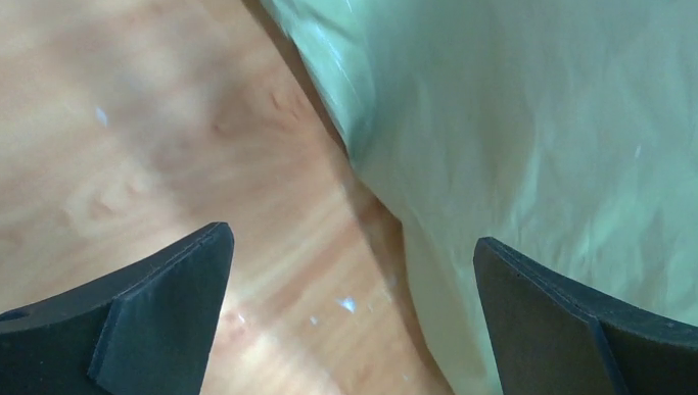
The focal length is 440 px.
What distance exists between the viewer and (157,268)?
0.10 metres

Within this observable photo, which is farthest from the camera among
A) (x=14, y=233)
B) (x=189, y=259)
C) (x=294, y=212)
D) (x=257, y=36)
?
(x=294, y=212)

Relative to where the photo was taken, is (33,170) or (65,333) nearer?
(65,333)

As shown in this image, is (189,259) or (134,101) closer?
(189,259)

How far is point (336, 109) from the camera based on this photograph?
27.5cm

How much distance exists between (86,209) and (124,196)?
0.058 ft

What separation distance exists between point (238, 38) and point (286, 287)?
153mm

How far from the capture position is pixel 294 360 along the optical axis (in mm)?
286

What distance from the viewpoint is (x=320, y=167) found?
11.36 inches

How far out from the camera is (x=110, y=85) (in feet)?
0.70

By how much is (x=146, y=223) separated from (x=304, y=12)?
5.59 inches

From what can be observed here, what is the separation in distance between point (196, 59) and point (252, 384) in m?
0.19

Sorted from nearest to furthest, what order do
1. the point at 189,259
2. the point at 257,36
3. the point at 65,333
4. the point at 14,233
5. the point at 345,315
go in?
the point at 65,333 → the point at 189,259 → the point at 14,233 → the point at 257,36 → the point at 345,315

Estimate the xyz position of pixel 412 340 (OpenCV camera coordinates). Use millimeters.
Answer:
(50, 112, 349)

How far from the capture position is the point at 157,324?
0.335 feet

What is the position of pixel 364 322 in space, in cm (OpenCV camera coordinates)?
(1.1, 8.9, 31.8)

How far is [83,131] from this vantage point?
208 mm

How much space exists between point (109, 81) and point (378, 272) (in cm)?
20.9

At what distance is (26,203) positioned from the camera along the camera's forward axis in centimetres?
19.7

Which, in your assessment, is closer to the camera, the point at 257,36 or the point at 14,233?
the point at 14,233

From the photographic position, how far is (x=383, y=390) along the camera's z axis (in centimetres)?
33.3

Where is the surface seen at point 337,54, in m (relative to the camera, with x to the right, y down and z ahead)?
(-0.007, -0.087, 0.264)
